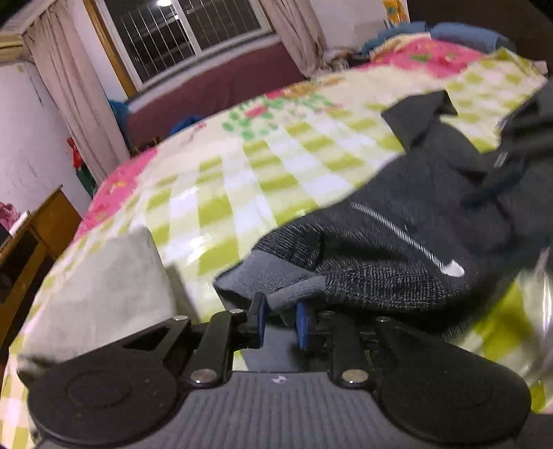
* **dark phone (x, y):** no dark phone in view
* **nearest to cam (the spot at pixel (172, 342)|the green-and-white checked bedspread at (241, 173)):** spot at pixel (172, 342)
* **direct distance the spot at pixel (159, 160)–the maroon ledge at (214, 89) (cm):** 131.0
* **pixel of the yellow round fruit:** yellow round fruit not visible
